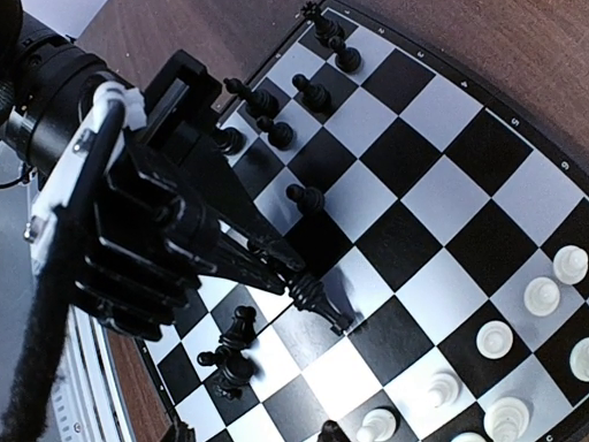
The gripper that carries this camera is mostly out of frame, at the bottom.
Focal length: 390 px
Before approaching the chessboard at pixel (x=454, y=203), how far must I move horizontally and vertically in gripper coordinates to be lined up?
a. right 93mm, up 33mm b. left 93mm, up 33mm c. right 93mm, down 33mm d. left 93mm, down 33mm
a
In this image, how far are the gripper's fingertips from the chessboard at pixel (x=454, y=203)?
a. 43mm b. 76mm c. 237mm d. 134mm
d
